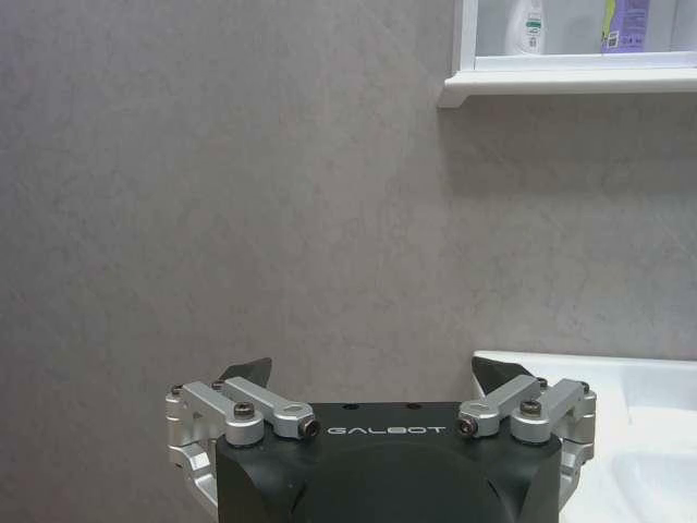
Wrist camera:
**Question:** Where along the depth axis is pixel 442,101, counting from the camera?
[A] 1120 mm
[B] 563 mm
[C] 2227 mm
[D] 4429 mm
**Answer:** B

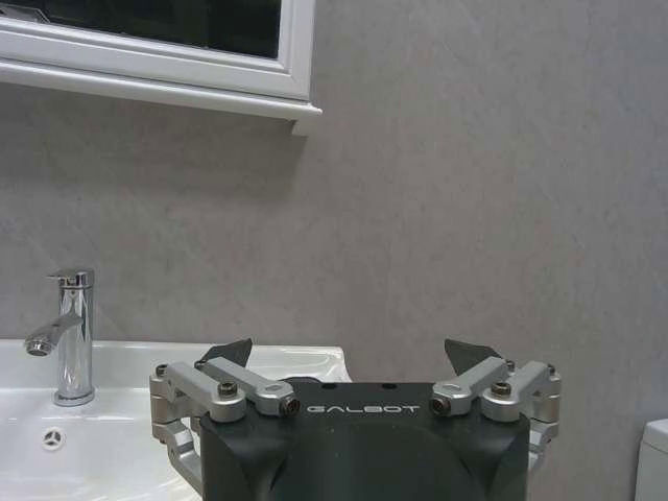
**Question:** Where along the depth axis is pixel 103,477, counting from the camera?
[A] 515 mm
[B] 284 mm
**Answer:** A

